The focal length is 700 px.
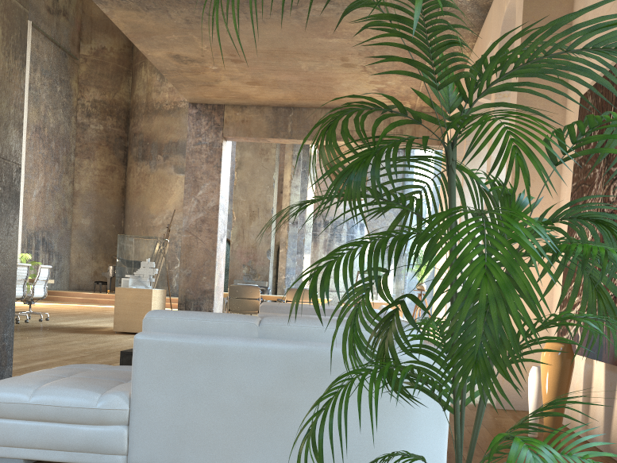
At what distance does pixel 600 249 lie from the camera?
5.14 feet

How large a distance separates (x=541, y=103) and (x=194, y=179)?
732 centimetres

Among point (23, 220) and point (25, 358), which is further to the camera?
point (23, 220)

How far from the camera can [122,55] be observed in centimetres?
2776

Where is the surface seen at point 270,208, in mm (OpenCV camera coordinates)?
(-1013, -597, 18791)

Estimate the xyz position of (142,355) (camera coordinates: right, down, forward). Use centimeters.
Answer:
(-71, 53, 294)

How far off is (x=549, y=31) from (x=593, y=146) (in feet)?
9.60

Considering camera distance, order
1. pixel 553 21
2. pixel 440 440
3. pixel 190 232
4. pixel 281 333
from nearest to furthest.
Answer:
pixel 553 21 → pixel 440 440 → pixel 281 333 → pixel 190 232

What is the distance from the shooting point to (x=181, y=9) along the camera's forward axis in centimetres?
805

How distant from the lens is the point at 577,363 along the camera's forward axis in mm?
4631

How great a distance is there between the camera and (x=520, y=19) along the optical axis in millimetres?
5718

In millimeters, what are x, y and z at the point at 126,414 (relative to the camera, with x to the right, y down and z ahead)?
(-779, 779, 2925)

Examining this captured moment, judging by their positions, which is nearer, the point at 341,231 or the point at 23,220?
the point at 23,220

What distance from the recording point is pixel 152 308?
1084cm

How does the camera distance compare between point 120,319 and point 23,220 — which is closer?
point 120,319

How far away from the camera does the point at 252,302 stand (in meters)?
13.8

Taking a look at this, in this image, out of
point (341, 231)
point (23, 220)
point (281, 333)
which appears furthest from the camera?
point (341, 231)

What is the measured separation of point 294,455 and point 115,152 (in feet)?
84.9

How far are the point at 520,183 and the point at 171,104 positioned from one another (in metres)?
21.9

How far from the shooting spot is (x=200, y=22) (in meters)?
8.39

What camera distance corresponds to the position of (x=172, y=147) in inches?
1019

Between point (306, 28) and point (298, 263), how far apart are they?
38.6ft

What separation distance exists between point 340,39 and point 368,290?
23.0ft
